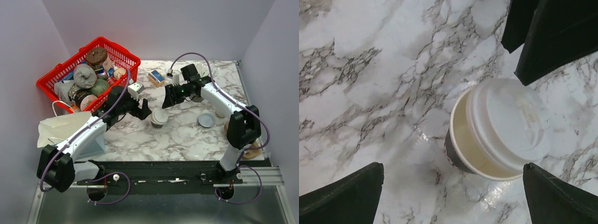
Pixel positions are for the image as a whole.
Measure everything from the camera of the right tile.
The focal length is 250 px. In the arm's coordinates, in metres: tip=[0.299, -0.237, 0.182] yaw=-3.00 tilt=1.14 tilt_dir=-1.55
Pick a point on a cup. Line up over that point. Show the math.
Cup: pixel (477, 153)
Where the gripper would land: (424, 185)
Offset right in the image ≈ 0.030 m
Offset up in the image ≈ 0.018 m
Image right, in the arm's axes = (cos(yaw), sin(yaw)) = (cos(-3.00), sin(-3.00)) = (-0.990, -0.141)
Image up, in the arm's axes = (-sin(yaw), cos(yaw)) = (0.141, -0.990)
Move = offset right * image right + offset up * image up = 0.030 * (-0.990, -0.141) + 0.018 * (0.141, -0.990) = (-0.027, -0.022) m
Goal = tip + move = (0.299, -0.237) + (-0.027, -0.022) = (0.272, -0.259) m
Distance to move = sqrt((-0.027)^2 + (-0.022)^2) = 0.035 m
Lined up before moving (within 0.02 m)? 0.035 >= 0.02, so no
